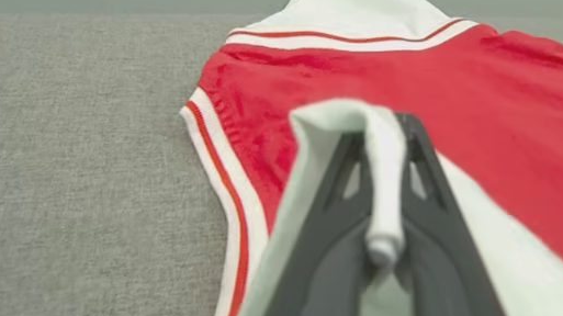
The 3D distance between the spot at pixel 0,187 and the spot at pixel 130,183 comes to 4.7 cm.
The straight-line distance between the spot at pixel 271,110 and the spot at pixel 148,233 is 7.6 cm.
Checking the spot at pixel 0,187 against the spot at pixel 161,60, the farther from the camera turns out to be the spot at pixel 161,60.
